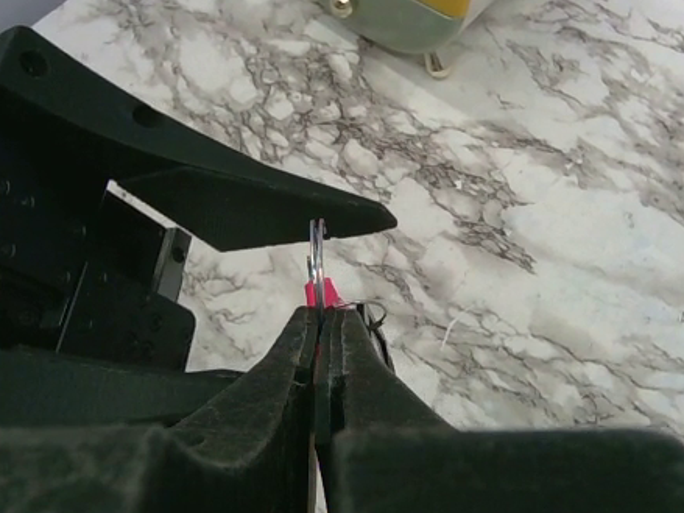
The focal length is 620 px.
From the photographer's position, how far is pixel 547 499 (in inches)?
1.29

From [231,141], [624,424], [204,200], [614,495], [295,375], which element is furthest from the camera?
[231,141]

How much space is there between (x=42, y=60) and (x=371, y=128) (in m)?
0.365

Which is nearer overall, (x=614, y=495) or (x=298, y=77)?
(x=614, y=495)

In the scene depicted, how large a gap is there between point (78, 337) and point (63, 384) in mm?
38

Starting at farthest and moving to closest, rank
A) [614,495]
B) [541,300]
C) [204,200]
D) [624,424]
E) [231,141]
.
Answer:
[231,141]
[541,300]
[624,424]
[204,200]
[614,495]

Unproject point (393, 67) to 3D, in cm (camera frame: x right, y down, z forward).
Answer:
(4.5, -16.6, 53.7)

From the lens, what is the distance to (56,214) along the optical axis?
181mm

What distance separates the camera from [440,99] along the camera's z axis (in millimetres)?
516

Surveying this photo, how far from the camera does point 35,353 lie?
14.8cm

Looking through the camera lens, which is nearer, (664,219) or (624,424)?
(624,424)

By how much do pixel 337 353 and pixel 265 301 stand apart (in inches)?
13.98

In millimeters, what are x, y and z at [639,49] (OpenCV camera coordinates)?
(252, -176, 508)

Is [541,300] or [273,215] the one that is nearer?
[273,215]

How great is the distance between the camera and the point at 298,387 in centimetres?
9.5

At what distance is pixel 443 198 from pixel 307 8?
248 millimetres

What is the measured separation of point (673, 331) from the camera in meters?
0.407

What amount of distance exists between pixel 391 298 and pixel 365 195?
90 millimetres

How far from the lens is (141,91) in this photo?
57.0 cm

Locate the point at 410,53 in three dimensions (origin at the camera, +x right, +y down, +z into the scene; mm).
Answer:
(57, -167, 502)

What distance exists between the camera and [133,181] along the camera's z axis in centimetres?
19.0

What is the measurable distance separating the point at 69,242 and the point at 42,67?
0.164 ft

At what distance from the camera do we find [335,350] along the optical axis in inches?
4.44
